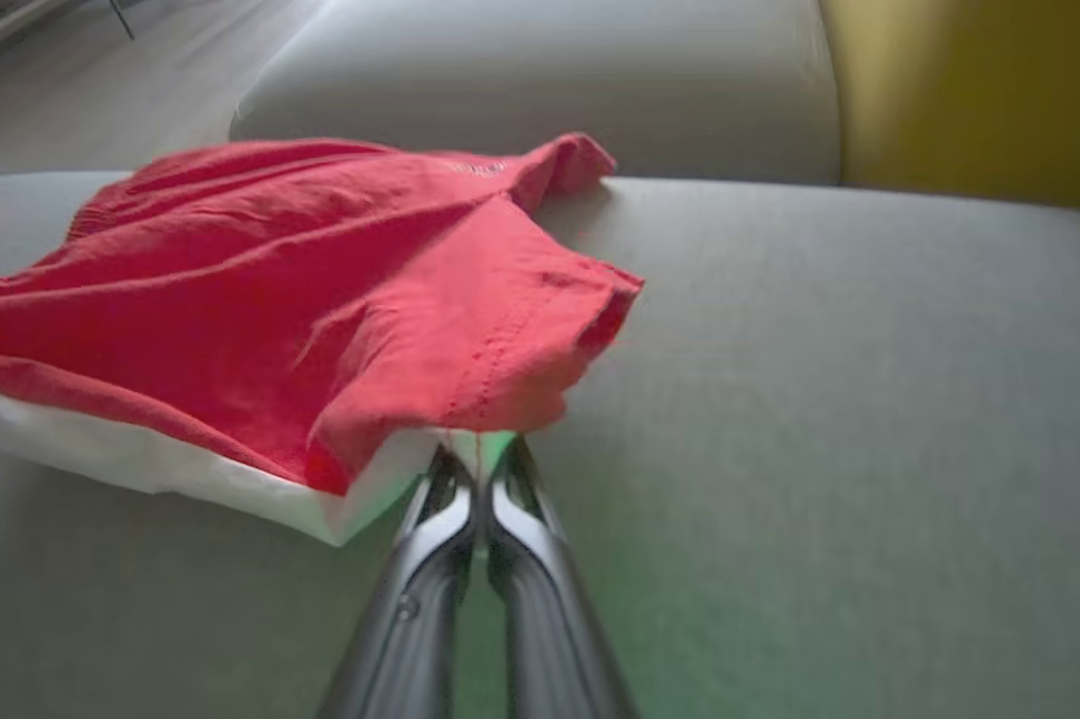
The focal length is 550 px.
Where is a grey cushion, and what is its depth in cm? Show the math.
Position in the image: (503, 48)
Opposite edges: (289, 44), (831, 68)
Apparent size = √((831 − 289)² + (68 − 44)²) = 543 px
True size ≈ 50.9 cm
Distance from the camera = focal length × true size ÷ apparent size = 550 × 50.9 ÷ 543 = 51.6 cm
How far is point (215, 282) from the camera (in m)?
0.205
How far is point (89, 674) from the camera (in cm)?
16.9
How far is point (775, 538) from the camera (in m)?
0.160
